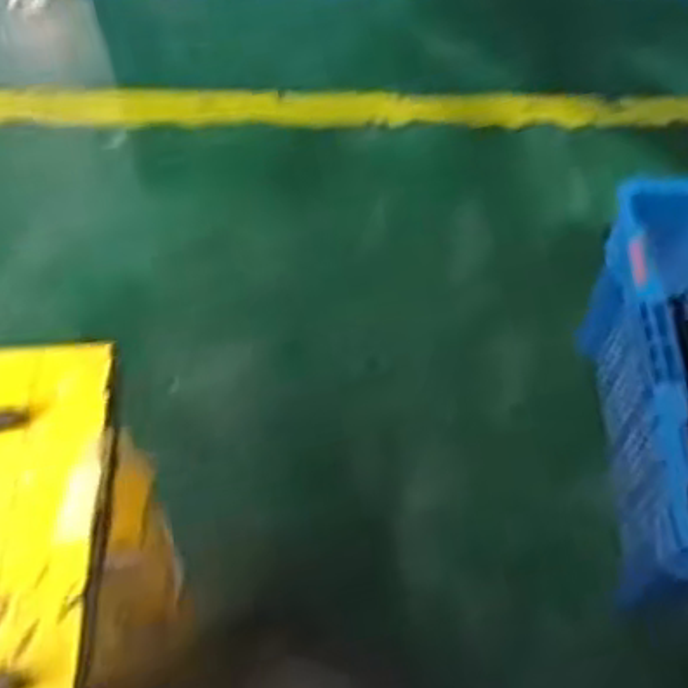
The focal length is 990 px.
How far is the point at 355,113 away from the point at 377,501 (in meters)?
0.599

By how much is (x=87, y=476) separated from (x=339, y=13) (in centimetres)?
118.6

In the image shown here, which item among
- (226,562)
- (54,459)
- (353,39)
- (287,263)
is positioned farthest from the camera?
(353,39)

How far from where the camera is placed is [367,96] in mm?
1485

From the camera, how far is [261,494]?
115.7cm

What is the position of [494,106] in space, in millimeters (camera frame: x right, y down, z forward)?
(232, -367, 1476)

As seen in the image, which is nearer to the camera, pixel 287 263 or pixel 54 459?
pixel 54 459

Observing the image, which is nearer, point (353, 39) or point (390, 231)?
point (390, 231)

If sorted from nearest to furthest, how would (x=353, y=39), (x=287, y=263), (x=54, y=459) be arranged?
1. (x=54, y=459)
2. (x=287, y=263)
3. (x=353, y=39)

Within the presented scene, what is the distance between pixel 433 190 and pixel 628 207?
0.355 meters

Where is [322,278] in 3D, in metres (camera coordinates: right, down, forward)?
(-0.026, -0.087, 1.273)

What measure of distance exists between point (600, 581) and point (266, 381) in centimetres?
44.8

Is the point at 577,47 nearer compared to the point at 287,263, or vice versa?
the point at 287,263

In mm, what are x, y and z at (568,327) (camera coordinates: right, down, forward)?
(302, -25, 1318)

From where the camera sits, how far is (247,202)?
1318 mm

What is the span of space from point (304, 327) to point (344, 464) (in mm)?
176

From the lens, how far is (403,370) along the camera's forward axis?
1.228 m

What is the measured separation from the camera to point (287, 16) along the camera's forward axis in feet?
4.800

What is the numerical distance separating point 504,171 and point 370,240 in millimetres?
224

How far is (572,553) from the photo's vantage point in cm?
118.8

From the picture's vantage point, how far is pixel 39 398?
1.456ft

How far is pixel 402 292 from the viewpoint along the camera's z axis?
1.266 m

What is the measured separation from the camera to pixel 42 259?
1.274 m
